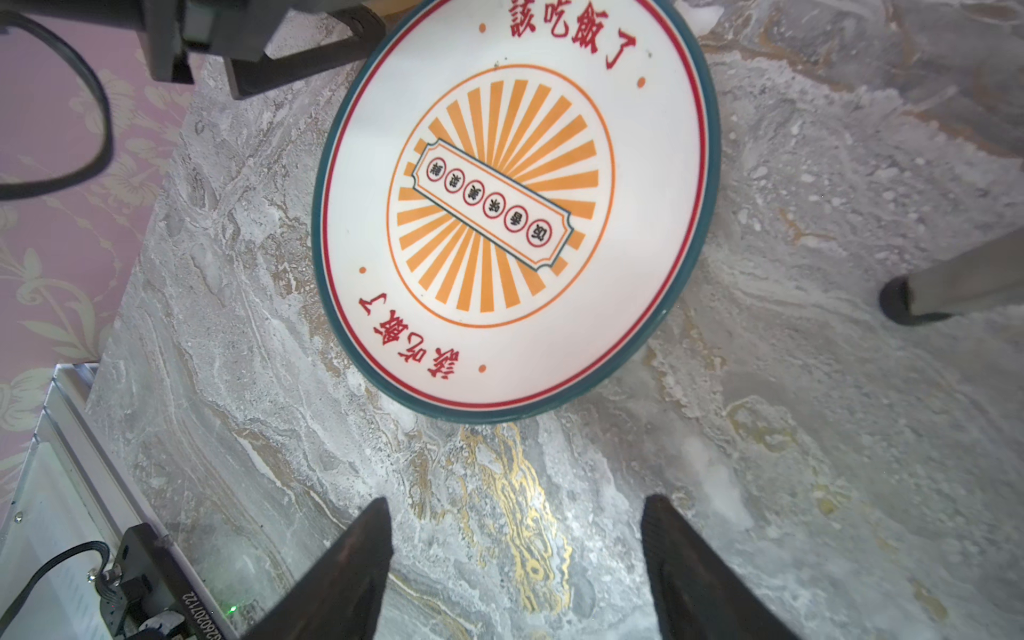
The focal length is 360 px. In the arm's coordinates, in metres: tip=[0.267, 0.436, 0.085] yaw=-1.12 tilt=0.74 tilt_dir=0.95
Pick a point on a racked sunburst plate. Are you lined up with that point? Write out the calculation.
Racked sunburst plate: at (517, 181)
Where the gripper would land, going straight down: (573, 459)
Offset right in the image ~ -0.021 m
Offset up in the image ~ 0.122 m
Image right, in the arm's axes = (cos(yaw), sin(yaw)) = (cos(-1.12), sin(-1.12)) = (0.436, -0.900)
Image up, in the arm's axes = (-sin(yaw), cos(yaw)) = (0.900, 0.436)
Move = offset right * image right + offset up * image up = -0.021 * (0.436, -0.900) + 0.122 * (0.900, 0.436) = (0.101, 0.072) m
Target = tip + move = (0.267, 0.436) + (0.101, 0.072) = (0.368, 0.508) m
Length of the move = sqrt(0.101**2 + 0.072**2) = 0.124 m
Lined up (within 0.02 m)? 0.124 >= 0.02, so no
